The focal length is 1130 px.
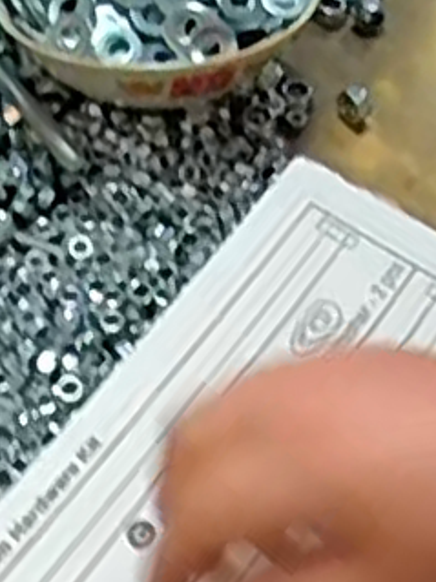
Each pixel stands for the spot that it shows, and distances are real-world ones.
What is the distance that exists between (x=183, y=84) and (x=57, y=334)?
110 mm

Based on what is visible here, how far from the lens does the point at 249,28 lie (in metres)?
0.461

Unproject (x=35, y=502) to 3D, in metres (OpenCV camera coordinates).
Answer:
(-0.058, 0.066, 0.369)

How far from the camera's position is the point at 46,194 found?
18.87 inches

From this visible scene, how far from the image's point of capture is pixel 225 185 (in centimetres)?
47.6

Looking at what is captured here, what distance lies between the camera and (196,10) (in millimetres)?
455

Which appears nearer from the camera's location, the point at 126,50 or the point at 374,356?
the point at 374,356

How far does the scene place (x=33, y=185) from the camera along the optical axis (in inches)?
18.95

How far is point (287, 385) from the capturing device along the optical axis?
293 millimetres

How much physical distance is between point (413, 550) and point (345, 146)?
0.915 feet

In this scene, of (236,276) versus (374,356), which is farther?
(236,276)

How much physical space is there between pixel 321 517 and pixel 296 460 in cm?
1.4

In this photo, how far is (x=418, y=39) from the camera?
1.832ft

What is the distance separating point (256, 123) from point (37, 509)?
0.208 m

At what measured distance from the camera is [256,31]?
464mm

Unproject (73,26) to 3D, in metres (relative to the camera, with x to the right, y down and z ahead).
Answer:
(-0.059, -0.107, 0.450)

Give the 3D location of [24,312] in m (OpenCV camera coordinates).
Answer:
(-0.074, 0.008, 0.438)

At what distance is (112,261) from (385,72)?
0.597ft

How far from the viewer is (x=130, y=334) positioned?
17.16 inches

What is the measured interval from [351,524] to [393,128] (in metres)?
0.291
